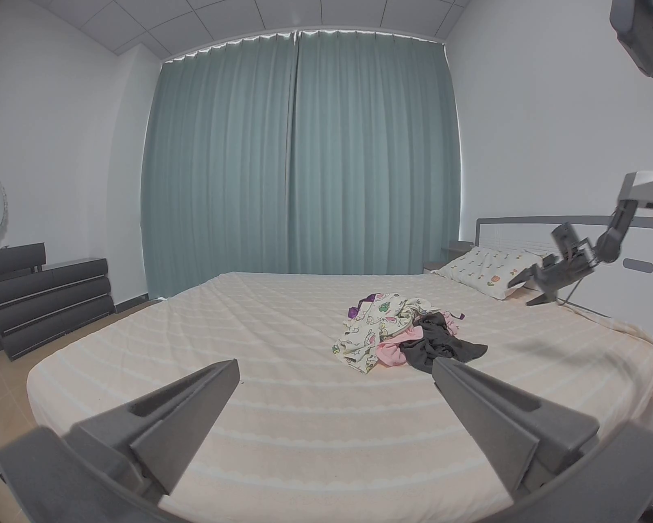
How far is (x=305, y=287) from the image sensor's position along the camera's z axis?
1.189m

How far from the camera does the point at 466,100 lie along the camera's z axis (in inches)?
55.64

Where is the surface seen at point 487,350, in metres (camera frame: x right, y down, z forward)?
(0.465, 0.259, 0.488)

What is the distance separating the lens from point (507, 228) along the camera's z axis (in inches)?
44.67

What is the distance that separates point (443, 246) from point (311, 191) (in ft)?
4.454

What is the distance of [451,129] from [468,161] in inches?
15.65

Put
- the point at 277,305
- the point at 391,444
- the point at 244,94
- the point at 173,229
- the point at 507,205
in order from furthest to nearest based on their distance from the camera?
the point at 173,229, the point at 244,94, the point at 507,205, the point at 277,305, the point at 391,444

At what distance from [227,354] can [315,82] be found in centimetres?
224.9

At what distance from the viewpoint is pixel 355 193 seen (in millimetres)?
1793

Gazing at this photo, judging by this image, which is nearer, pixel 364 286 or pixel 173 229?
pixel 364 286

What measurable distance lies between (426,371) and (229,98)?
2547 millimetres

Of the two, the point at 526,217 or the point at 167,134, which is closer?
the point at 526,217

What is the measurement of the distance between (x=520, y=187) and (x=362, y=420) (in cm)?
156.3

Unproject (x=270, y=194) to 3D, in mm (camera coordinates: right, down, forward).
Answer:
(-494, -593, 1790)

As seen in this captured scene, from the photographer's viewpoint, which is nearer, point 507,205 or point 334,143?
point 507,205

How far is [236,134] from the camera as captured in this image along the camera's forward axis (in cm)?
172.2

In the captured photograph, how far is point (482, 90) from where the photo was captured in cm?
116.3

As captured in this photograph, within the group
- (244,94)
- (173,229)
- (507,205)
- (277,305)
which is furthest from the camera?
(173,229)

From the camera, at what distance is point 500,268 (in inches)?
38.40

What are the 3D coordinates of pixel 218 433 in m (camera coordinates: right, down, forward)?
(-0.182, 0.286, 0.269)

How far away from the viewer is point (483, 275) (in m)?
1.044

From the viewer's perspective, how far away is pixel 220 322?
69.4cm

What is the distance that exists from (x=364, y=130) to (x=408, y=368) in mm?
1914
